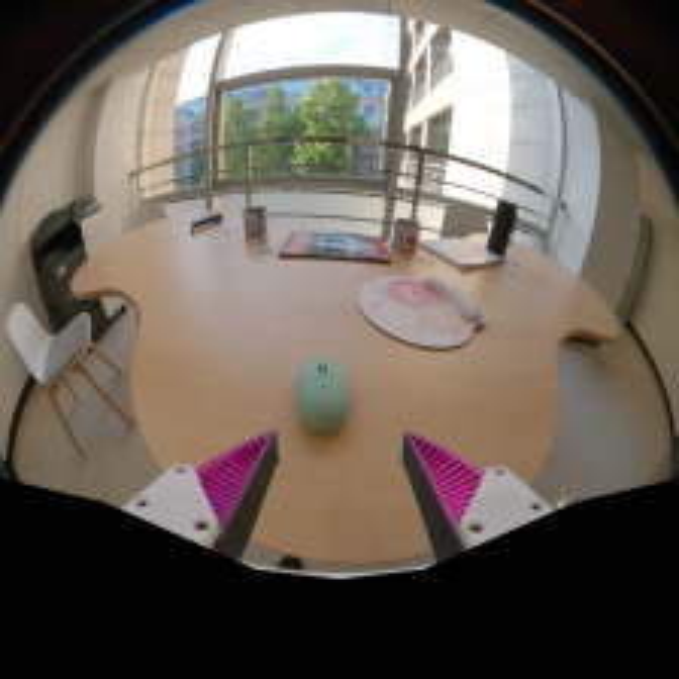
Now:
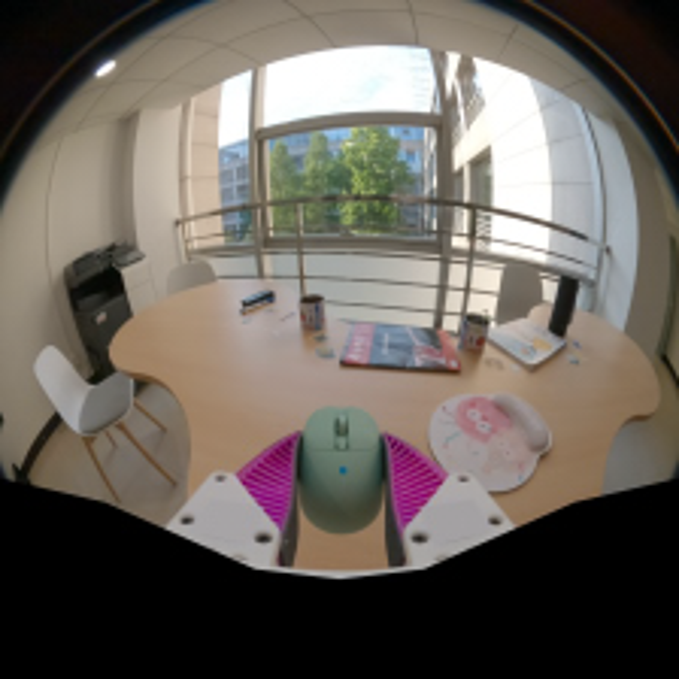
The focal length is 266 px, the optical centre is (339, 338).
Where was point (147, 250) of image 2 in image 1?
[103, 201]
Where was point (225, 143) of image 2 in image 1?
[183, 101]
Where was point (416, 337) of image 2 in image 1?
[352, 240]
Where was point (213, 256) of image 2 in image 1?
[165, 202]
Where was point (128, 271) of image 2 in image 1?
[86, 222]
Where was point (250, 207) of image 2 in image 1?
[201, 152]
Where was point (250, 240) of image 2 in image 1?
[200, 184]
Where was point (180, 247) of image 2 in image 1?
[133, 196]
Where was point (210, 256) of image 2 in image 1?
[162, 202]
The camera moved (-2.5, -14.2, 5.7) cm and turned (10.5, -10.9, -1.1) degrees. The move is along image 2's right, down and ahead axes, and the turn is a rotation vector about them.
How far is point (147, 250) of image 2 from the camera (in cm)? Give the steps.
Same point in image 1: (103, 201)
Lens distortion: too large to triangulate
Depth by eye ≈ 186.0 cm
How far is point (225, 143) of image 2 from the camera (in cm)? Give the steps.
Same point in image 1: (183, 101)
Lens distortion: too large to triangulate
Depth by eye ≈ 189.5 cm
